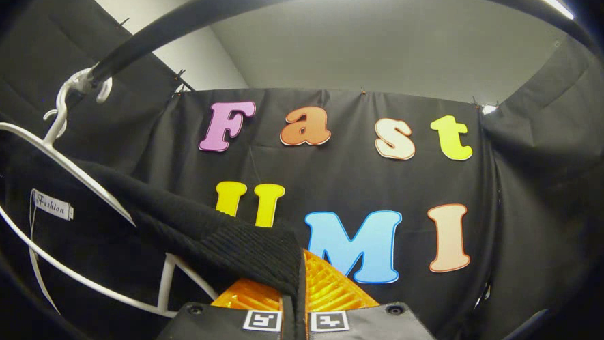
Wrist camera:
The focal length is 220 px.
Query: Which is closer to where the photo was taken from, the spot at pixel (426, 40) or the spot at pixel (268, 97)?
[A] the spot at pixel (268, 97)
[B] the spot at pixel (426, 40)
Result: [A]
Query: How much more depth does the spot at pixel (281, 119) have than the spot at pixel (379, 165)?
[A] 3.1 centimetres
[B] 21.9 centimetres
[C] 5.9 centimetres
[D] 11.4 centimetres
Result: [B]
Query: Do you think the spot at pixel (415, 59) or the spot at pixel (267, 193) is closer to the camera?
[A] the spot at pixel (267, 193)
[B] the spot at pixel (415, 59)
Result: [A]
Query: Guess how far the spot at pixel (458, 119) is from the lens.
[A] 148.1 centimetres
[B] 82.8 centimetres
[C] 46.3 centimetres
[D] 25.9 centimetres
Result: [B]
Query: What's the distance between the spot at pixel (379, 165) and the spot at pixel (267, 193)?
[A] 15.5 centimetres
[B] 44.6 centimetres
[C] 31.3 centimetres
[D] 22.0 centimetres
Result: [B]
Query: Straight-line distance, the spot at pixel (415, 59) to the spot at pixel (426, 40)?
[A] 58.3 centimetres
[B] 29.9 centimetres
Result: [B]
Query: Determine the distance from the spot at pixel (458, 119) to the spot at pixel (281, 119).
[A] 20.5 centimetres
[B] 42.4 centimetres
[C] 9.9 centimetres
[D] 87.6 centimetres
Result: [D]
